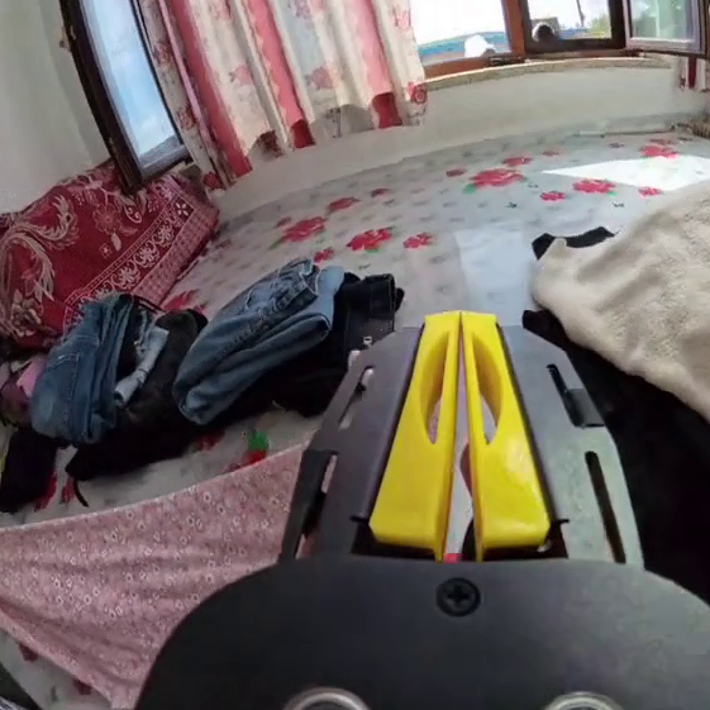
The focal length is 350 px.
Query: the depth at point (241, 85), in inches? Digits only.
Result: 48.8
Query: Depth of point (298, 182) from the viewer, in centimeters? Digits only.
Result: 156.1
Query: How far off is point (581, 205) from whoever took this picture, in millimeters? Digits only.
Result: 816
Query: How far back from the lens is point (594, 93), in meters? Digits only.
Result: 1.091
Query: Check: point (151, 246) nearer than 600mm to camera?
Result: no
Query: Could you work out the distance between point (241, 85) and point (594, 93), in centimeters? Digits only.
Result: 160.7
